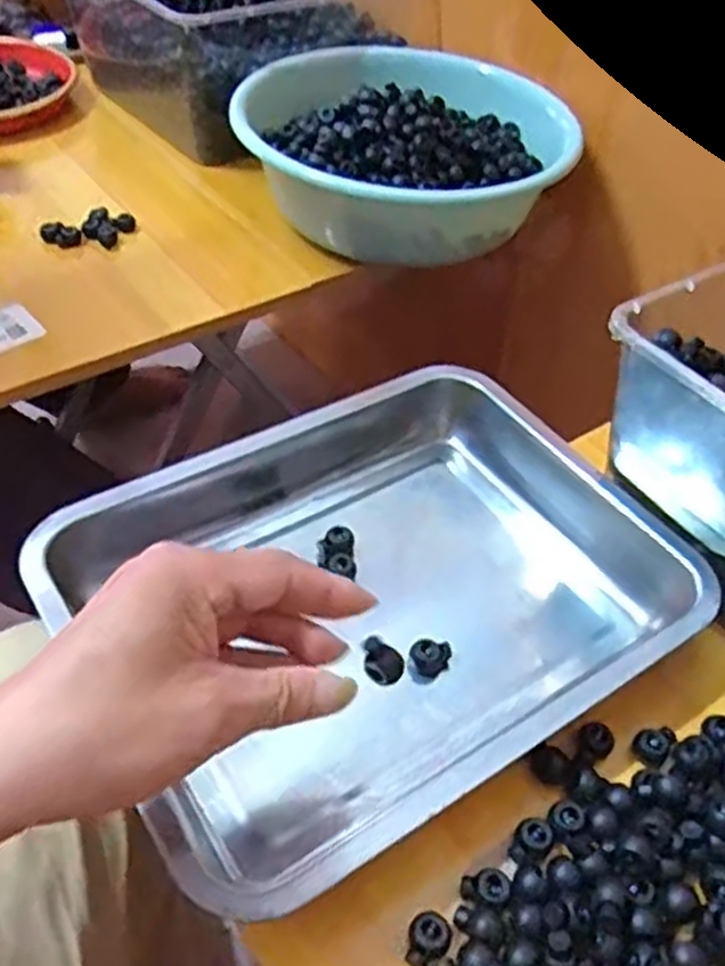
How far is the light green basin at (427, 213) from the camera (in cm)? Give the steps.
Opposite edges: (229, 117), (584, 148)
Actual size ~ 32.5 cm
Size in the image = sqrt((584 - 229)**2 + (148 - 117)**2) = 356 px
Focal length ~ 830 px
Depth = focal length * actual size / size in the image = 830 * 32.5 / 356 = 75.8 cm
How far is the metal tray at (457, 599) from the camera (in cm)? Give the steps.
Opposite edges: (158, 849), (712, 568)
Actual size ~ 34.5 cm
Size in the image = sqrt((712 - 158)**2 + (849 - 568)**2) = 621 px
Depth = focal length * actual size / size in the image = 830 * 34.5 / 621 = 46.1 cm
